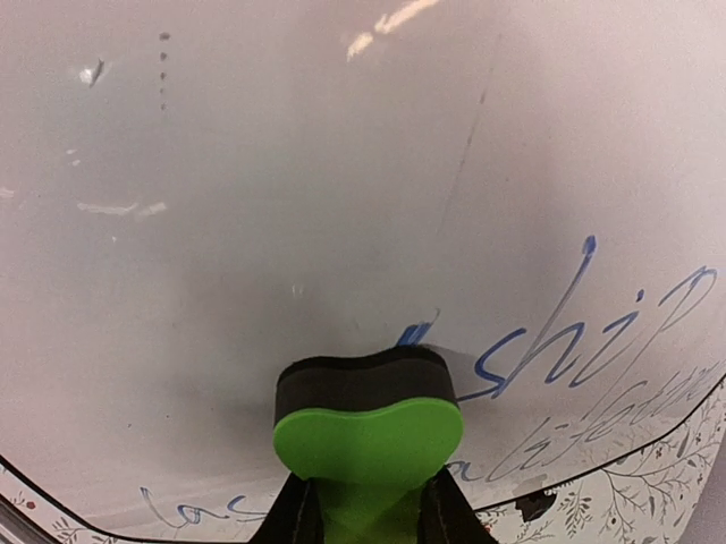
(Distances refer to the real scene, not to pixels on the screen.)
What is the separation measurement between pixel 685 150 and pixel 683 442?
391mm

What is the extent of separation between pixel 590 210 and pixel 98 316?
0.110 meters

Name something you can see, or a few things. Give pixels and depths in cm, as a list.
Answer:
- green eraser (369, 431): 7.1 cm
- whiteboard (262, 204): 6.2 cm

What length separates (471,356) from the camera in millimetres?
93

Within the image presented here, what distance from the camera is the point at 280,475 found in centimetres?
11.6

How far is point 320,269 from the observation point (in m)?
0.072

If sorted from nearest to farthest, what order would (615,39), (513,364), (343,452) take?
(615,39) → (343,452) → (513,364)

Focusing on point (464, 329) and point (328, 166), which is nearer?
point (328, 166)

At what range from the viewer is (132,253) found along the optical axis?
0.205 ft

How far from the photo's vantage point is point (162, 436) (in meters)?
0.097

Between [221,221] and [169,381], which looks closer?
[221,221]

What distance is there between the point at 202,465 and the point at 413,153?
0.370 ft

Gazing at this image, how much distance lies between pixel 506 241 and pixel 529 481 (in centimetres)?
18.1

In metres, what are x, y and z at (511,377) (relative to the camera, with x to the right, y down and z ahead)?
(0.042, 0.031, 0.104)

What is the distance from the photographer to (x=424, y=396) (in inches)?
2.80

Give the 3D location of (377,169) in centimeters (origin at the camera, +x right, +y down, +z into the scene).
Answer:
(0.2, -1.7, 6.2)

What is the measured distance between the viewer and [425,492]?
8.0 centimetres

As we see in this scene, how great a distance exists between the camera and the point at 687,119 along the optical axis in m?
0.063
